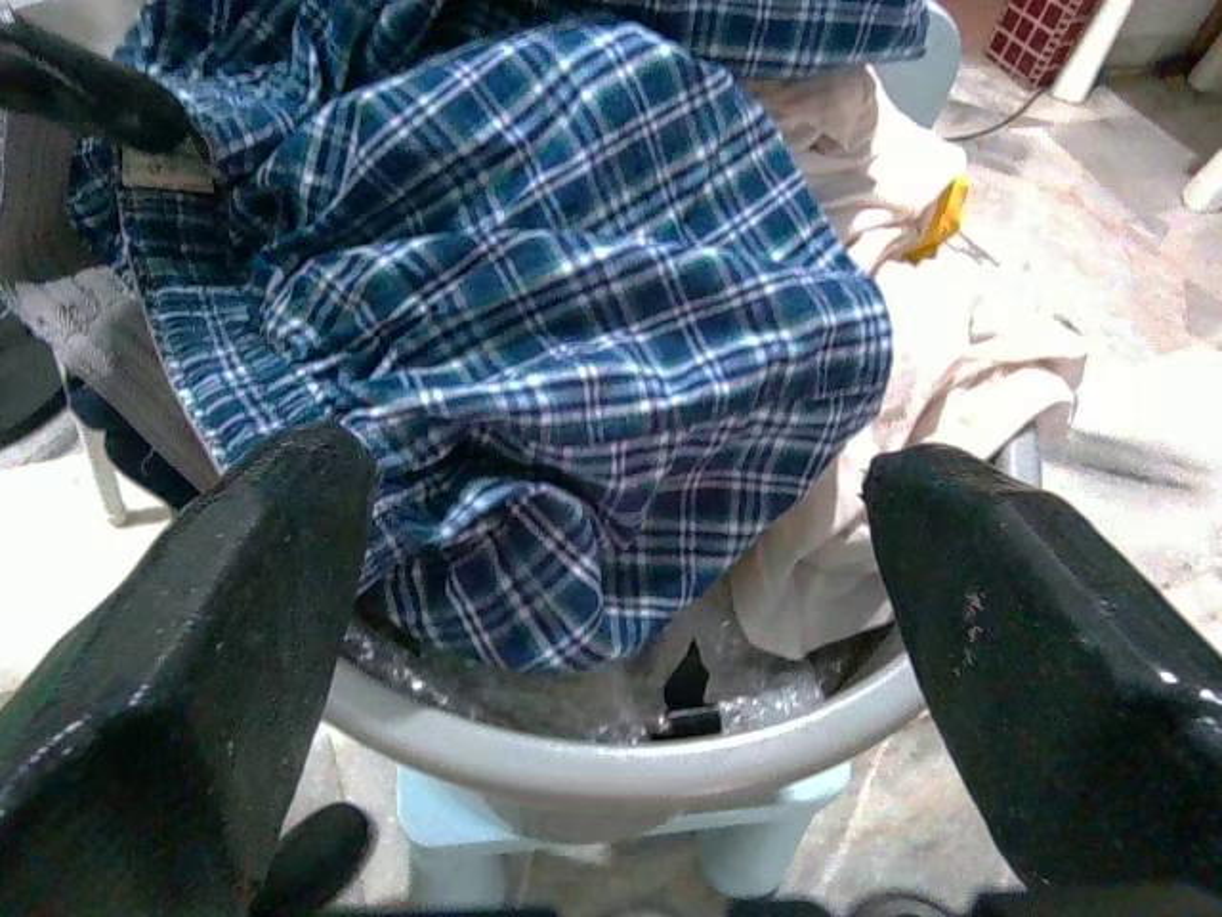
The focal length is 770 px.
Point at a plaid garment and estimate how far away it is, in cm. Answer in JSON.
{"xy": [571, 285], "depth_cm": 20.3}
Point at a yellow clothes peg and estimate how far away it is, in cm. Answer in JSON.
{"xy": [936, 214], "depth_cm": 33.9}
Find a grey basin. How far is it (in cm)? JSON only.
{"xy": [631, 755], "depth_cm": 22.1}
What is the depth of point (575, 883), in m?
0.734
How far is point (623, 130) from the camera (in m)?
0.213
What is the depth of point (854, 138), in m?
0.309
